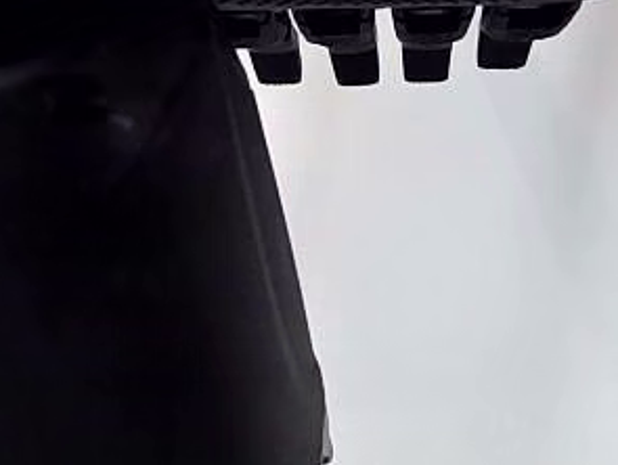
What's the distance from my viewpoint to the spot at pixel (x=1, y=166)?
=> That's 4.9 centimeters.
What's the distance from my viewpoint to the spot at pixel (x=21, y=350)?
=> That's 5.3 centimeters.
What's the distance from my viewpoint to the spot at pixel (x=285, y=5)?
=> That's 7.5 centimeters.
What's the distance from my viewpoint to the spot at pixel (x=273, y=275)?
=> That's 6.8 centimeters.
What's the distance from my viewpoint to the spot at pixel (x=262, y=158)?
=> That's 7.1 centimeters.
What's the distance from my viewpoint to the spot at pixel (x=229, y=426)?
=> That's 6.0 centimeters.
